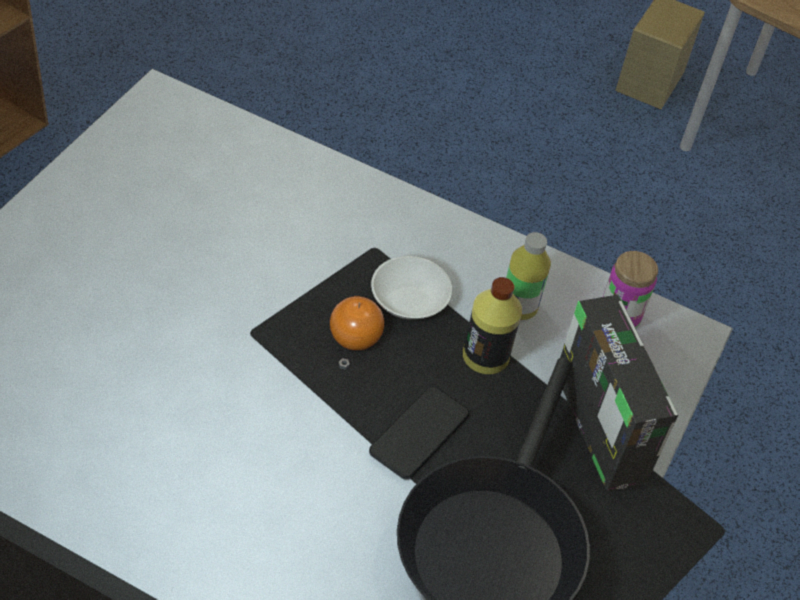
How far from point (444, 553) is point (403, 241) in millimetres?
531

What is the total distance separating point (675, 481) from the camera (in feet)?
8.203

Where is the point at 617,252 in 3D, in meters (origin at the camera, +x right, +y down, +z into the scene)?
(0.493, -0.108, 2.881)

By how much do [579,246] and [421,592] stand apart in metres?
1.500

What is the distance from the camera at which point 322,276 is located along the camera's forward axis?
1870 mm

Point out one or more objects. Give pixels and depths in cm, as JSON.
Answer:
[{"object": "bowl", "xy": [411, 287], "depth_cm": 186.6}, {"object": "jar", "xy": [633, 283], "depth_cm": 177.5}]

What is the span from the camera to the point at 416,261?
1.869 meters

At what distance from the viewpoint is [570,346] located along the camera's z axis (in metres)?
1.723

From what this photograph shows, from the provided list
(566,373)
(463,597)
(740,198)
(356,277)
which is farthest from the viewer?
(740,198)

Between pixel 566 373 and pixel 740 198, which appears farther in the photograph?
pixel 740 198

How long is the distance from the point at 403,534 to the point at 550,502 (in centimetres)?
20.0

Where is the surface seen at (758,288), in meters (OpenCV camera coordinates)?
(0.804, -0.026, 2.852)

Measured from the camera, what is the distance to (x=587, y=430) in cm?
171.0

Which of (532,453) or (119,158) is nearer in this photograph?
(532,453)

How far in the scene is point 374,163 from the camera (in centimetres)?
298.9

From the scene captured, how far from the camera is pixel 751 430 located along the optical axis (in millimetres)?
2598

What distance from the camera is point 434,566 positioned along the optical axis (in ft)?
5.179

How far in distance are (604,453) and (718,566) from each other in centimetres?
84.9
